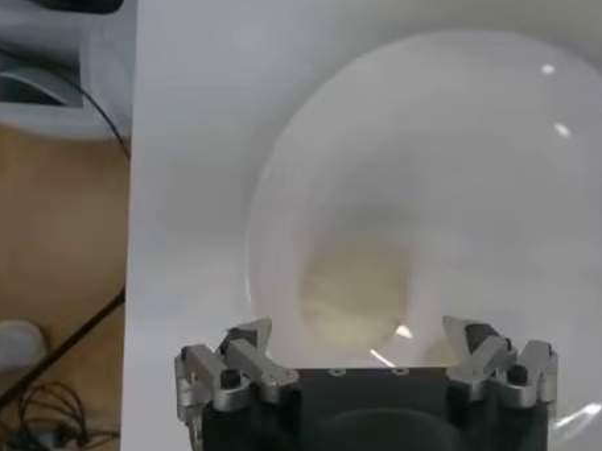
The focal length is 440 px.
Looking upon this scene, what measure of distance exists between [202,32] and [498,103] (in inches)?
8.61

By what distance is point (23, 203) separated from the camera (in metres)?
1.025

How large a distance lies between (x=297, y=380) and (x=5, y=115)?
2.930 ft

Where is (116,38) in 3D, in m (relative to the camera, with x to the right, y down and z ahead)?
(-0.328, -0.335, 0.810)

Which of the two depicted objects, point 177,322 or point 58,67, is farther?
point 58,67

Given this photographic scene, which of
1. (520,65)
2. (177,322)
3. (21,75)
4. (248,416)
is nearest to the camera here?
(248,416)

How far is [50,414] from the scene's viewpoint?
105.3 centimetres

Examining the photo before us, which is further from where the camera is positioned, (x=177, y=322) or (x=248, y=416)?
(x=177, y=322)

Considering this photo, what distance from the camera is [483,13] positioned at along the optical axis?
306 mm

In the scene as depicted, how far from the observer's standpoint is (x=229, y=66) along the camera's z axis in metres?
0.319

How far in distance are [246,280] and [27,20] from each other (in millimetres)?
767

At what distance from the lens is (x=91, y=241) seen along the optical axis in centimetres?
102.6

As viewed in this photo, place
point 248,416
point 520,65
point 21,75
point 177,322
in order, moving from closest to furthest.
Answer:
point 248,416
point 520,65
point 177,322
point 21,75

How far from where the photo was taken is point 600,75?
0.298 metres

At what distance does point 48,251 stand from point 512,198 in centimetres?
102.7

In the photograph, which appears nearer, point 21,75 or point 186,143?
point 186,143

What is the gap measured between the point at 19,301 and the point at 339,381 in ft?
3.652

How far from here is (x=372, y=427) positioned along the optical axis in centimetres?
12.9

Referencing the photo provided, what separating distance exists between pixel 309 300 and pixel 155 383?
0.137 meters

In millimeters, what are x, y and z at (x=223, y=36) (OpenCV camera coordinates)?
(-55, -136, 318)

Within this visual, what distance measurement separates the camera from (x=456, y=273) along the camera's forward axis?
1.056 feet

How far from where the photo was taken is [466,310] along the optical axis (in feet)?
1.063

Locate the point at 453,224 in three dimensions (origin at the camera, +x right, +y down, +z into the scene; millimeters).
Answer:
(115, -1, 318)
